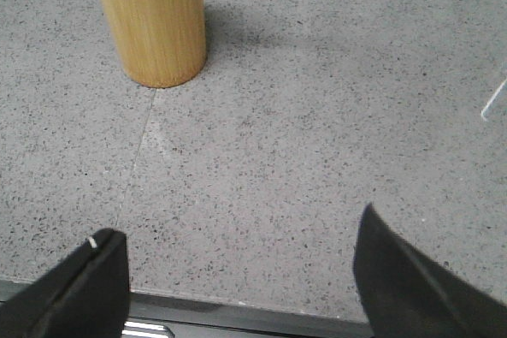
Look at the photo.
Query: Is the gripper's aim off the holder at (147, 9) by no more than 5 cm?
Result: nope
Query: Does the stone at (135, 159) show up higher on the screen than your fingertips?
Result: yep
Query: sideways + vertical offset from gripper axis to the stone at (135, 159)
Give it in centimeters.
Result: left: 8.1; down: 6.2
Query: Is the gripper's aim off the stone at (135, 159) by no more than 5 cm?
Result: nope
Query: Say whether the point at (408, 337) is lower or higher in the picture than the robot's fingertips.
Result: lower
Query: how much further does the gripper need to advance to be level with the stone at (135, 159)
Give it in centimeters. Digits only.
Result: 21.1
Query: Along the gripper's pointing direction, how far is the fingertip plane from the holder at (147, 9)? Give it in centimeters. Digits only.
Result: 21.7
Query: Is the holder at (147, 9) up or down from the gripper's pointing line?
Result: up
